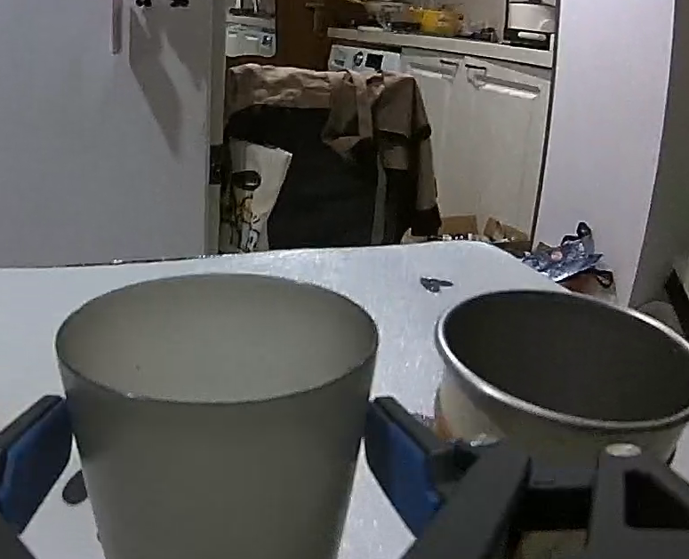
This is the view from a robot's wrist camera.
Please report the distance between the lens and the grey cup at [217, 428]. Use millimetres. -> approximately 108mm
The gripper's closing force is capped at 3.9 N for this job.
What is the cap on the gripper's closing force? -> 3.9 N
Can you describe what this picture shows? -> A gripper with blue pads is around a plain cup on a white table, with a metal-rimmed cup beside it and a kitchen behind.
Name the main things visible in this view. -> Two cups, gripper fingers, a white table, a draped chair, cabinets
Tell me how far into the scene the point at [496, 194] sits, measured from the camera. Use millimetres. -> approximately 2108mm
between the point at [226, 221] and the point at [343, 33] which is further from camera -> the point at [343, 33]
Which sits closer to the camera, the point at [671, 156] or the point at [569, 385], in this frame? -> the point at [569, 385]
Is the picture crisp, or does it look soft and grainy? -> It looks somewhat soft and grainy, especially in the background.
